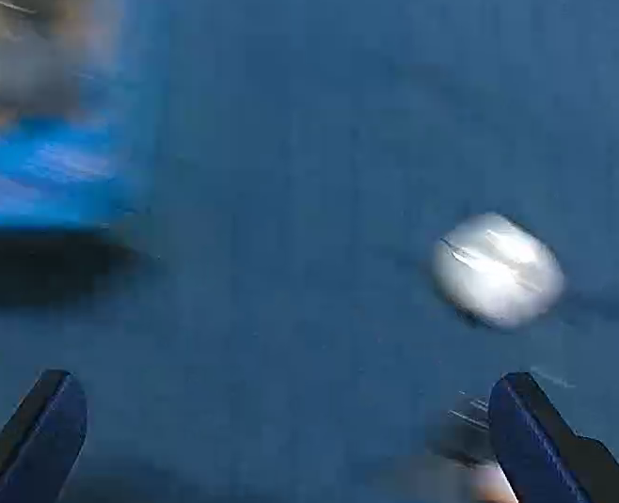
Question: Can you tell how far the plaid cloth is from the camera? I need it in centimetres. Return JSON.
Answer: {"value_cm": null}

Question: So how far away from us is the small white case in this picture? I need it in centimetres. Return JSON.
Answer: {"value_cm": 30.4}

